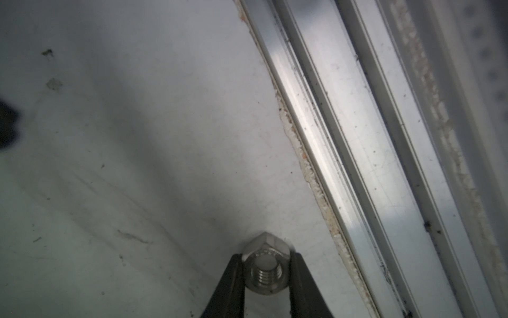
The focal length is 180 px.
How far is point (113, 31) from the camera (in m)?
0.083
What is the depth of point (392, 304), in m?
0.098
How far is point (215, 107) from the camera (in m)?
0.087
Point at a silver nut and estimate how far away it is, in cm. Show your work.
Position in the image: (265, 255)
Opposite edges: (243, 262), (289, 264)
Apparent size = sqrt((289 - 243)^2 + (264 - 262)^2) = 46 px
Physical size: about 2.2 cm
Distance = focal length * physical size / apparent size = 180 * 2.2 / 46 = 8.6 cm
